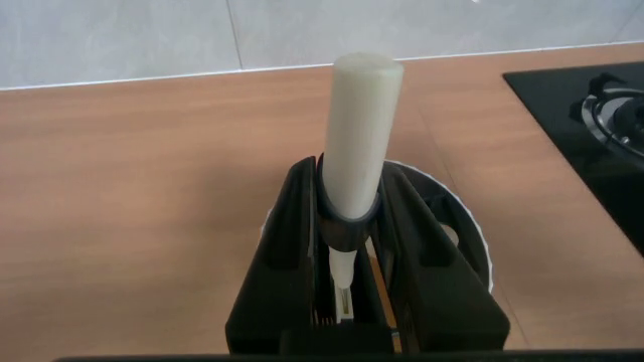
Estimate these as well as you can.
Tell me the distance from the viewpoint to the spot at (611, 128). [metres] 0.525m.
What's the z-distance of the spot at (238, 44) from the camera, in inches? 22.8in.
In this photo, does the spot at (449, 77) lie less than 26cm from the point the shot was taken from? No.
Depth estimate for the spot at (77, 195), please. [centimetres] 42.8cm.
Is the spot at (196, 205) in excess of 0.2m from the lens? Yes.
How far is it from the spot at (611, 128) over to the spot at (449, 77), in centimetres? 27.1cm.
